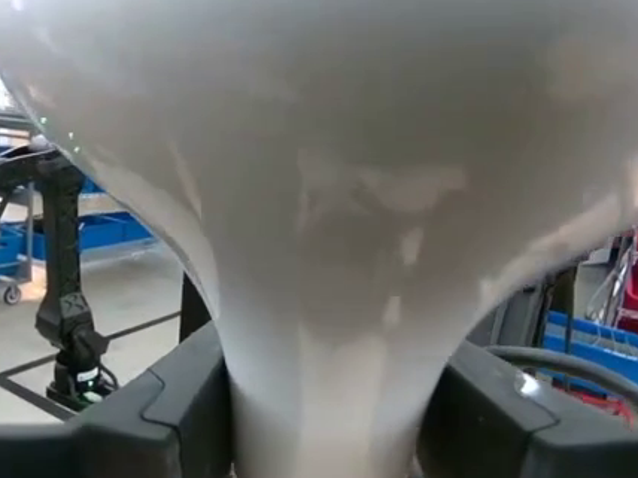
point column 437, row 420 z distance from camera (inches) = 3.3
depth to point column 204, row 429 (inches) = 2.6
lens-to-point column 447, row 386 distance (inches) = 3.1
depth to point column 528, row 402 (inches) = 2.6
